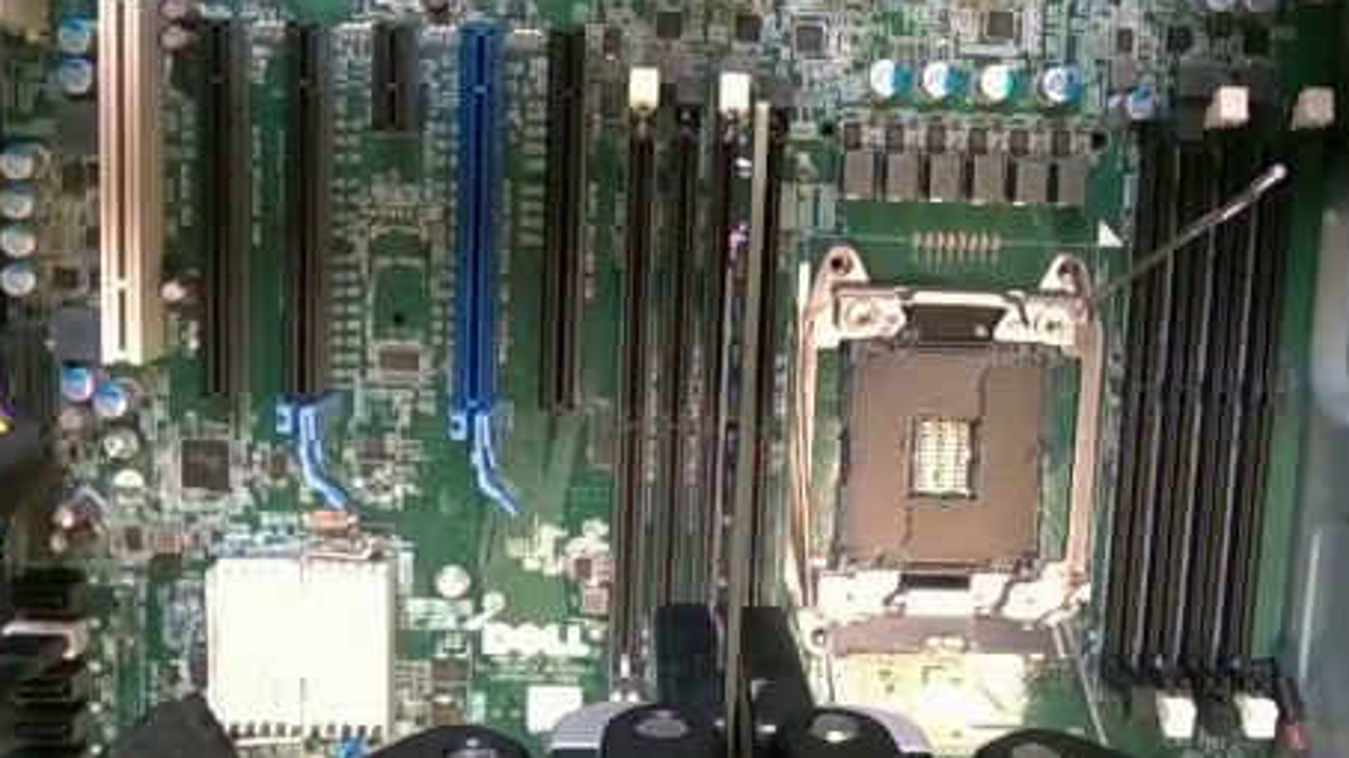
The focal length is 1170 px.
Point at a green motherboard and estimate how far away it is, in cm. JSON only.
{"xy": [774, 90], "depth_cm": 26.3}
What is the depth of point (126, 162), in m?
0.27
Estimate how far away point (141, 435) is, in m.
0.29
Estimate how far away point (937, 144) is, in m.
0.28
